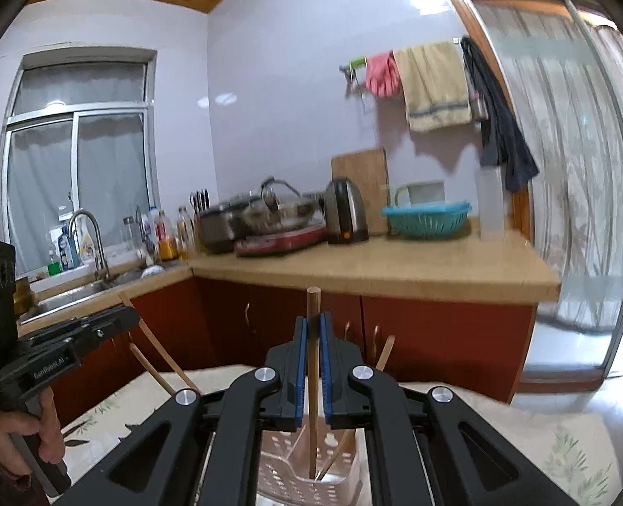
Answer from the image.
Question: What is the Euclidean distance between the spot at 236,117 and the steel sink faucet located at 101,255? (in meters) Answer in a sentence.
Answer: The distance of the spot at 236,117 from the steel sink faucet located at 101,255 is about 1.128 m.

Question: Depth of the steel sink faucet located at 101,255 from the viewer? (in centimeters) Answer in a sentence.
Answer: The depth of the steel sink faucet located at 101,255 is 94.3 cm.

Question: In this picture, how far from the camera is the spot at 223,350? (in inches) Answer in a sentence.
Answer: In camera coordinates, the spot at 223,350 has a depth of 38.3 in.

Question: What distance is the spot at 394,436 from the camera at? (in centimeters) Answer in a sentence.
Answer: The z-distance from the camera to the spot at 394,436 is 5.1 cm.

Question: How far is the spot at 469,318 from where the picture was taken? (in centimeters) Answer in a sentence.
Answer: Measured from the camera, the spot at 469,318 is 39.3 cm away.

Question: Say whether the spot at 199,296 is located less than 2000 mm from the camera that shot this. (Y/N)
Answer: Y

